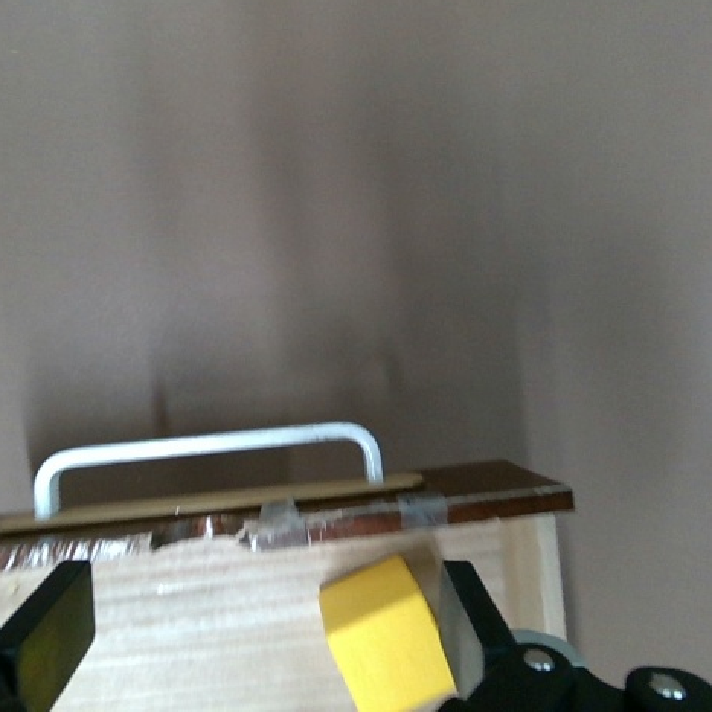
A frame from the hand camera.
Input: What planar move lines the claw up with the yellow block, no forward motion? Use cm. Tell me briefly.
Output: Move 4.5 cm right and 7.6 cm down.
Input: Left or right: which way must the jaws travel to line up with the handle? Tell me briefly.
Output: The handle? left.
